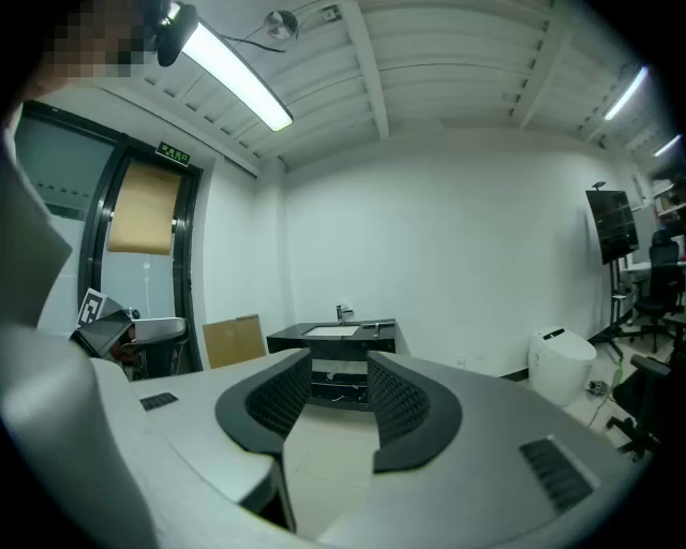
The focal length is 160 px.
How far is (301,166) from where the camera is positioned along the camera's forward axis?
176.5cm

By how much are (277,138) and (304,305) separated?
6.244 ft

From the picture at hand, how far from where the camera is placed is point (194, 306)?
42.85 inches

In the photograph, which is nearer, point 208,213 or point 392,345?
point 392,345

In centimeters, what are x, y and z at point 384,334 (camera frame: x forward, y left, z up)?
(98.5, -26.4, -38.5)

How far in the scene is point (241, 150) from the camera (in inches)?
55.12

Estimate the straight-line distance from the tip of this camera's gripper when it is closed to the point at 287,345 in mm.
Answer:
1177

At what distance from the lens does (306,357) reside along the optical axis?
3.87 inches

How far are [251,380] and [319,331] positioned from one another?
4.445 feet

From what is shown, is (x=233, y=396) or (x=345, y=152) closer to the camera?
(x=233, y=396)

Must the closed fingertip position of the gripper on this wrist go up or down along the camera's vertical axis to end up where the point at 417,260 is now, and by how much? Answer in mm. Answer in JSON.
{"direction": "up", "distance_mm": 171}

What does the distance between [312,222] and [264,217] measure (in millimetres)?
552

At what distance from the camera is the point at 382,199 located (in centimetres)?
143.4

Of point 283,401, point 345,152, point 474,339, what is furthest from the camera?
point 345,152

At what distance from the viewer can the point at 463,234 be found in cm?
118.2

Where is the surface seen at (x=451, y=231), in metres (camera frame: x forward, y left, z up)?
(1.217, -0.934, 0.368)

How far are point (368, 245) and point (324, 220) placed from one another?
53.6cm

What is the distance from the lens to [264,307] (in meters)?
1.554

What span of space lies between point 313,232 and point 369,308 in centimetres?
94.6

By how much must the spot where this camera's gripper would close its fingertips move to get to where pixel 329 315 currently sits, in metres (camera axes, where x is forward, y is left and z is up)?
(1.438, 0.123, -0.355)

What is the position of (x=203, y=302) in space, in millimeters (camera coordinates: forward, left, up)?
(1049, 1117, -232)

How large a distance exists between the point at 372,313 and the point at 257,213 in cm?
163.9

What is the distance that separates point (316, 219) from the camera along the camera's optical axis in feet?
5.388

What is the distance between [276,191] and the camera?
5.306 ft

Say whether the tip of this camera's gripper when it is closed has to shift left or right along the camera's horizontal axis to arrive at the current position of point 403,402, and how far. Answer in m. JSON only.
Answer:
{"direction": "right", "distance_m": 0.038}

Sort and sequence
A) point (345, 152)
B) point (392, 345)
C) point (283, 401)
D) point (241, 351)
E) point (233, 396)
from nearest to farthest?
point (233, 396) < point (283, 401) < point (392, 345) < point (241, 351) < point (345, 152)

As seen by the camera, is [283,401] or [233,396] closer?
[233,396]
